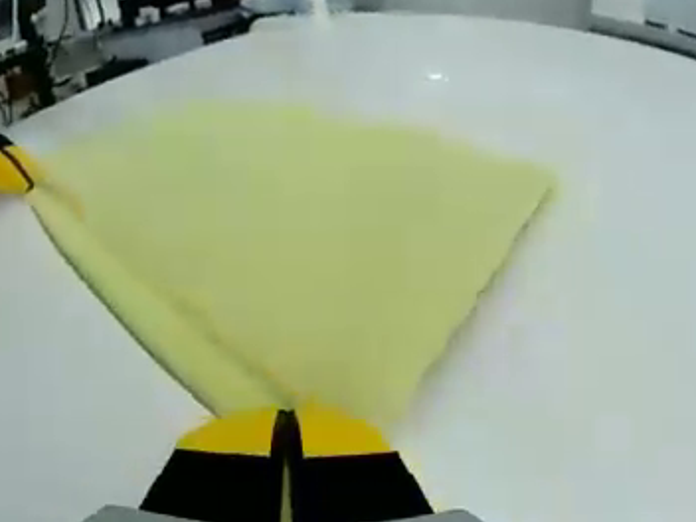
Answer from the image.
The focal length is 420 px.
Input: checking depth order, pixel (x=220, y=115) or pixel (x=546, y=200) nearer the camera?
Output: Pixel (x=546, y=200).
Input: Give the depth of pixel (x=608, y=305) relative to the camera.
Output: Approximately 15.2 centimetres.
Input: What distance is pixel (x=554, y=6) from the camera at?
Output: Approximately 190.7 centimetres.
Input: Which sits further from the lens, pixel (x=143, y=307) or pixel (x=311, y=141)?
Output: Pixel (x=311, y=141).
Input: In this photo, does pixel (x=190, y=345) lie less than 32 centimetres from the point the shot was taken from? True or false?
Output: True.
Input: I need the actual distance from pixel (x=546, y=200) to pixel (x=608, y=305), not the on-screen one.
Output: Approximately 8.1 centimetres.
